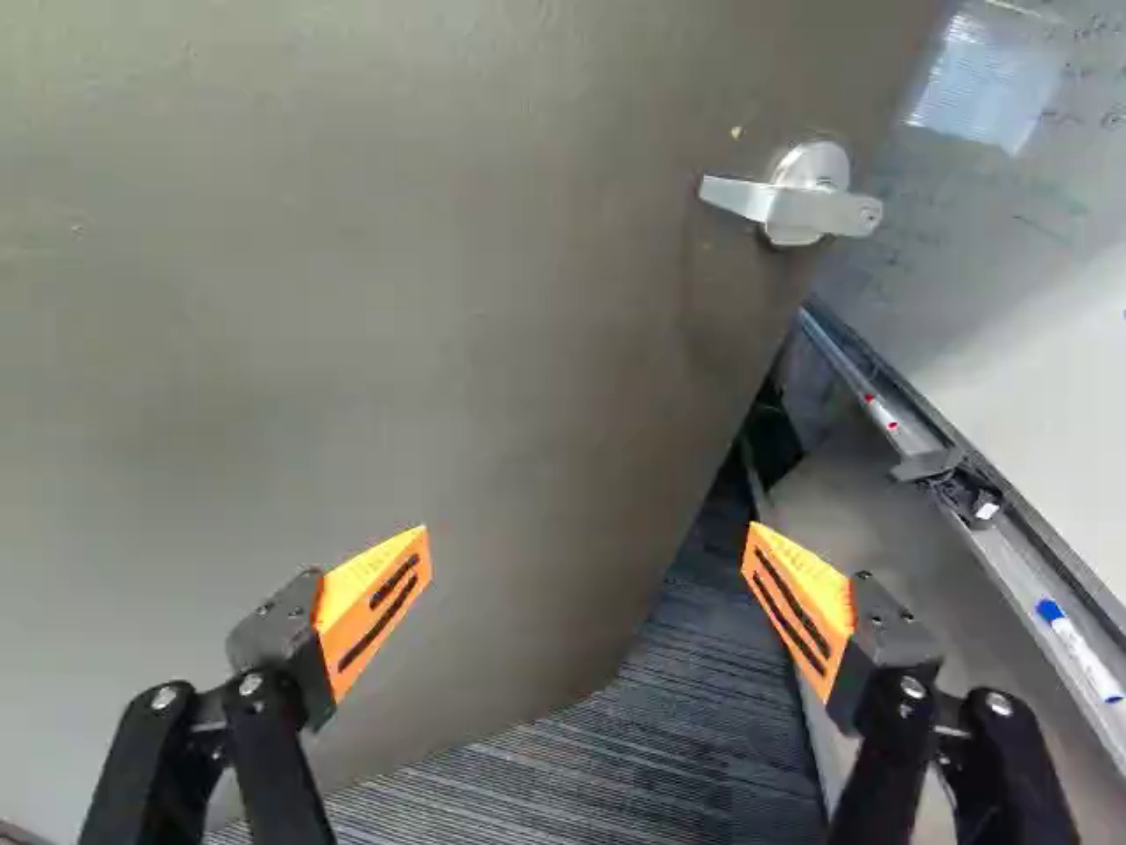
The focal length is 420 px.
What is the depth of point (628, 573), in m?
0.67
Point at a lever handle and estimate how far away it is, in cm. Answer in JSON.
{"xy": [810, 199], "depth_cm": 30.3}
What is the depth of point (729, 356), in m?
0.46
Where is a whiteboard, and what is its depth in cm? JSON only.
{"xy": [1028, 210], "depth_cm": 67.0}
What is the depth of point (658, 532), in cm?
63.0
